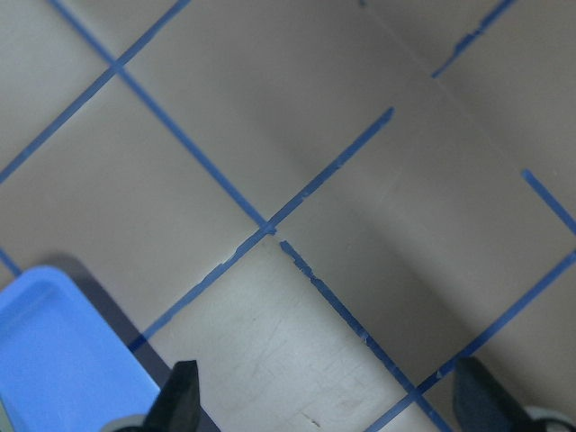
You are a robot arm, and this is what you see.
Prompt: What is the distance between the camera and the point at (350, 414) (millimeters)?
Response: 448 millimeters

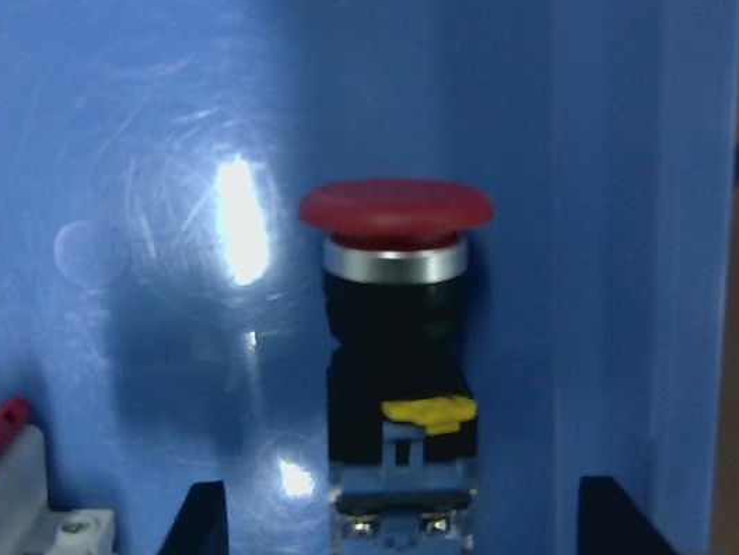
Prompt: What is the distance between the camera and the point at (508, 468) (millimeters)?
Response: 170 millimeters

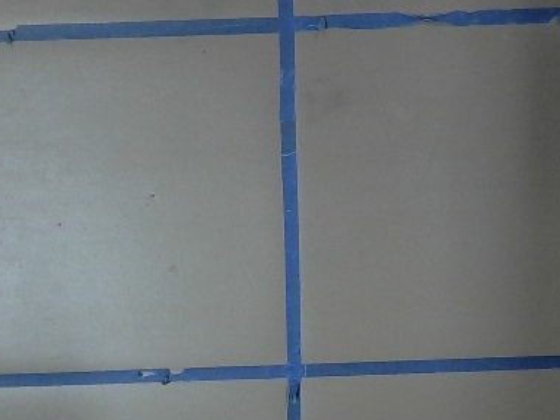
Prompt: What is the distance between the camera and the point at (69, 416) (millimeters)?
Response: 487 millimeters

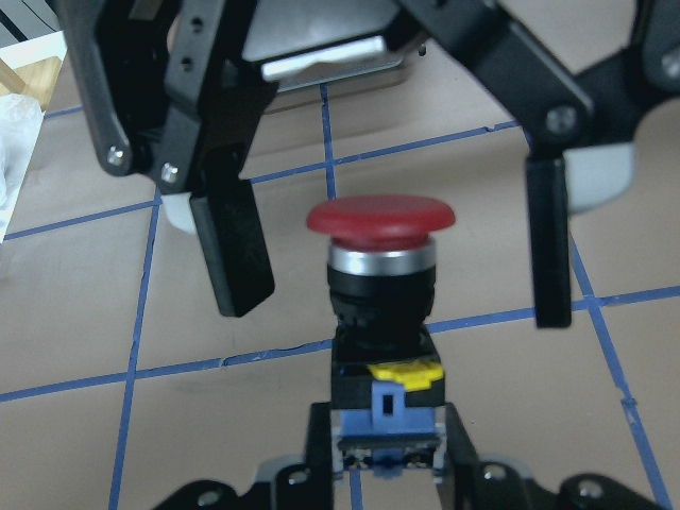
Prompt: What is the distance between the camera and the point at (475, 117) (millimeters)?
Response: 601 millimeters

